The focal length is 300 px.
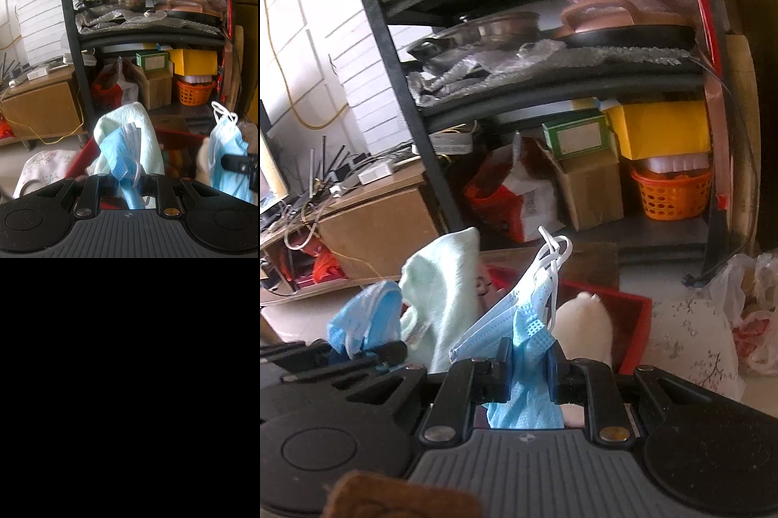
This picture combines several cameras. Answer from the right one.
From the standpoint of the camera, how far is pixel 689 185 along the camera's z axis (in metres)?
0.573

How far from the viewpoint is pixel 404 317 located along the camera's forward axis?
29.7 cm

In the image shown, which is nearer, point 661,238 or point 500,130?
point 661,238

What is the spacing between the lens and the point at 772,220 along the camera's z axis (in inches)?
22.12

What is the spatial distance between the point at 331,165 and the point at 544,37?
880mm

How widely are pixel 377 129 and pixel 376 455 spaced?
103.5 cm

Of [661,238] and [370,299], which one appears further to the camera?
[661,238]

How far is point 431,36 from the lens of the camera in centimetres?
37.0

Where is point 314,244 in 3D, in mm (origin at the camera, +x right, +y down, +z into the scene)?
(-636, -54, 770)

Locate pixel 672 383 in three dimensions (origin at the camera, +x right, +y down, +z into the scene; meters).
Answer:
(0.046, 0.037, 0.075)

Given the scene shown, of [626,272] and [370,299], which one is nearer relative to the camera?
[370,299]

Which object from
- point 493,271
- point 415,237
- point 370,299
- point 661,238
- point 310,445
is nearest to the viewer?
point 310,445

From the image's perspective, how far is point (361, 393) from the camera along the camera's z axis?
68 mm

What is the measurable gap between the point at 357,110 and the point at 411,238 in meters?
0.553

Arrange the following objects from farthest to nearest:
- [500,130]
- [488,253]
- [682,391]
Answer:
[500,130], [488,253], [682,391]

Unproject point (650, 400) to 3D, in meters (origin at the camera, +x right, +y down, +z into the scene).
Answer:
(0.035, 0.037, 0.067)

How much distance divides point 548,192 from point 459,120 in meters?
0.267

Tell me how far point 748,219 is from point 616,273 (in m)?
0.356

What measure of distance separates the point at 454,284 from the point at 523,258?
23.4cm

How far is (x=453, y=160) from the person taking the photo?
61.7cm

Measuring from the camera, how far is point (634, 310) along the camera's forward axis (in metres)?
0.265

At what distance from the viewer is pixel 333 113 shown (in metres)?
0.877

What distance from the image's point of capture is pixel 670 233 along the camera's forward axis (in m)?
0.611
